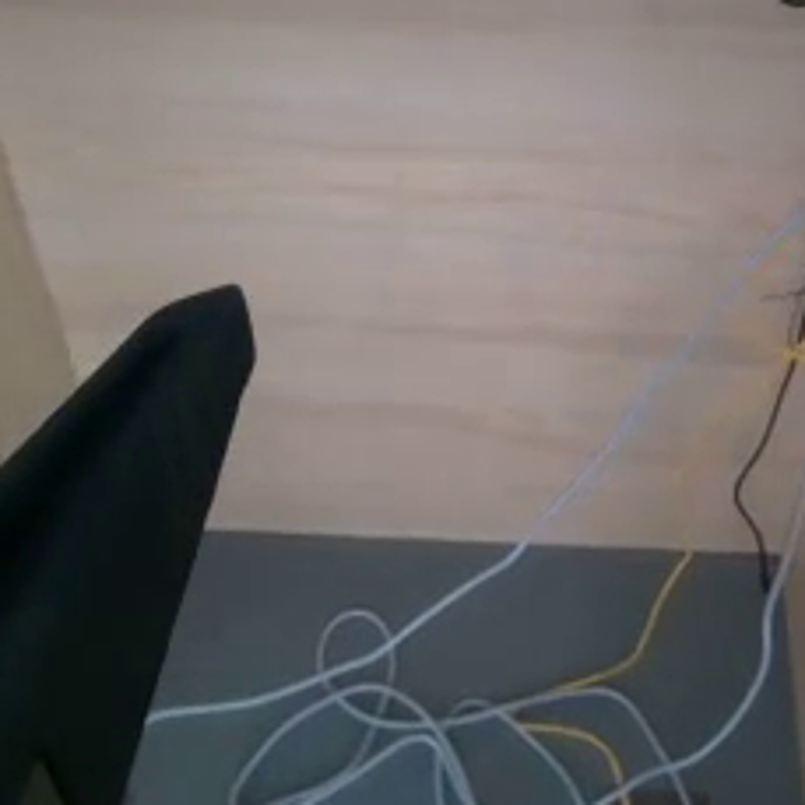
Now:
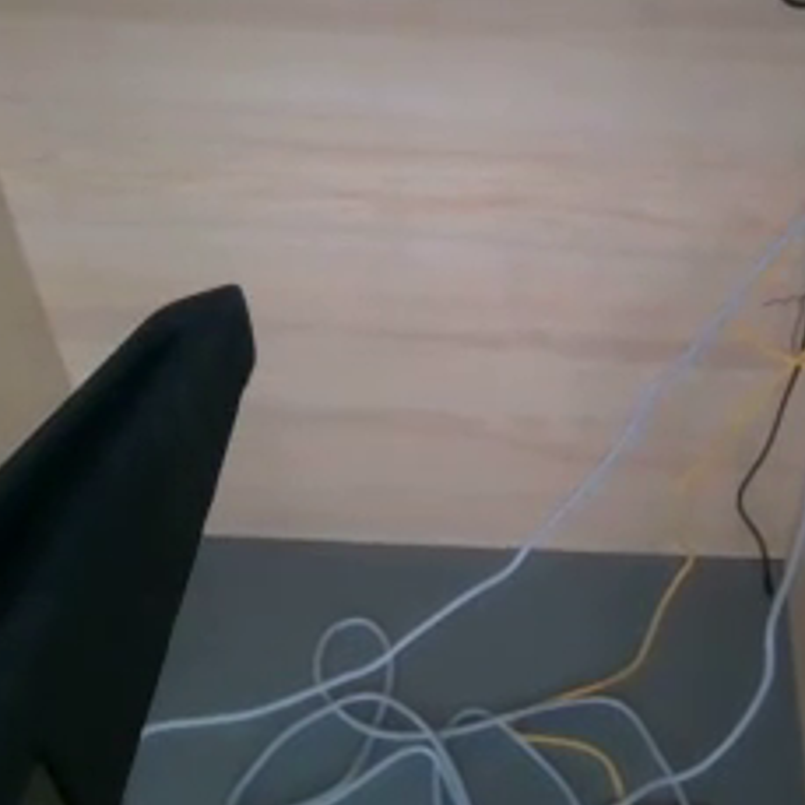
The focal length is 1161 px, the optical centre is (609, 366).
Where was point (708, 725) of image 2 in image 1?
[706, 715]
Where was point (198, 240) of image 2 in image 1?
[207, 236]
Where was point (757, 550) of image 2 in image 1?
[754, 543]
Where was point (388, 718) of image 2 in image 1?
[390, 708]
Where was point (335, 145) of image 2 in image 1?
[341, 141]
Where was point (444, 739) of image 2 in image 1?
[445, 729]
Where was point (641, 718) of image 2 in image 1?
[639, 709]
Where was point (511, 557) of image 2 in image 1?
[510, 550]
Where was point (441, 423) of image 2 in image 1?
[443, 417]
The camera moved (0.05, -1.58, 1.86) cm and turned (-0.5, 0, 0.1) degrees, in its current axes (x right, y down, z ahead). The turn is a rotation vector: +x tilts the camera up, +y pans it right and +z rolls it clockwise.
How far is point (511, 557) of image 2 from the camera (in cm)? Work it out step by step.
Match in image 1: (510, 550)
Lens distortion: small
Corrected for the turn = (510, 550) rotated by (0.5, 0, -0.1) degrees = (510, 540)
Parallax in y = 540 - 557 = -17 px
Pixels from centre = 540 - 366 = 174 px
Depth = (focal length × move down - pixels from centre × move ahead) / parallax = (1161 × (-1.58) - 174 × 1.86) / (-17) = (-1834.38 - 323.64) / (-17) = -2158.02 / (-17) = 126.9 cm
